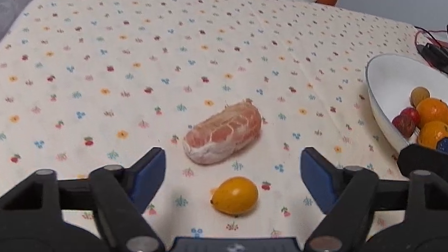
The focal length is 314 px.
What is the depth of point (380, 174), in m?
0.25
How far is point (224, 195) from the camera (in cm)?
18.4
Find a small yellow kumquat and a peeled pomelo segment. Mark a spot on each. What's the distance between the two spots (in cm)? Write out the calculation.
Small yellow kumquat: pixel (236, 195), depth ~ 18.3 cm
Peeled pomelo segment: pixel (224, 132), depth ~ 21.8 cm
Gap in the image plane ~ 3.5 cm
Depth gap = 21.8 - 18.3 = 3.5 cm
Distance = sqrt(gap in the image plane**2 + depth gap**2) = sqrt(3.5**2 + 3.5**2) = 4.9 cm
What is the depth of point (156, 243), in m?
0.06
